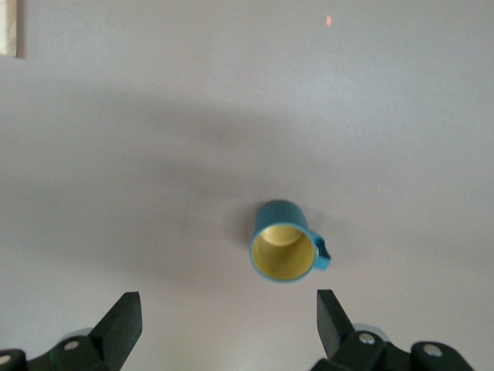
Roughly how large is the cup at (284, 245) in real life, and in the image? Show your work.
Physical size ≈ 11.5 cm
Endpoints: (267, 203), (299, 279)
Size in the image = √((299 − 267)² + (279 − 203)²) = 82 px
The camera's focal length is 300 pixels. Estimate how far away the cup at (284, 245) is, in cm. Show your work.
Distance from the camera = focal length × physical size / size in the image = 300 × 11.5 / 82 = 42.1 cm
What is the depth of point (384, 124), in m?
0.399
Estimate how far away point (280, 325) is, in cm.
50.4
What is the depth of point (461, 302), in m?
0.460
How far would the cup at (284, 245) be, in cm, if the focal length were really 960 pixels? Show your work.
Distance from the camera = focal length × physical size / size in the image = 960 × 11.5 / 82 = 134.6 cm
